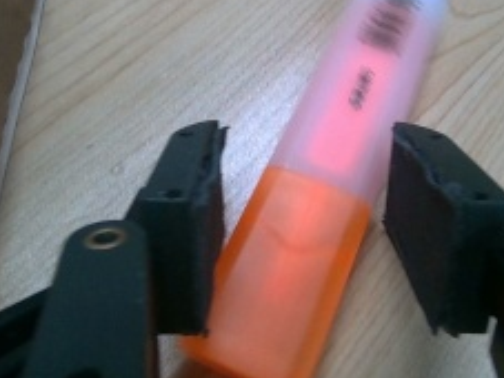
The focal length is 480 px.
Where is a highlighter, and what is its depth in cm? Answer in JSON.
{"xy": [327, 192], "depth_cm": 9.8}
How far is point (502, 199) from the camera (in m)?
0.071
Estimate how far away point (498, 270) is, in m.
0.074
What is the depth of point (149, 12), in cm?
13.9
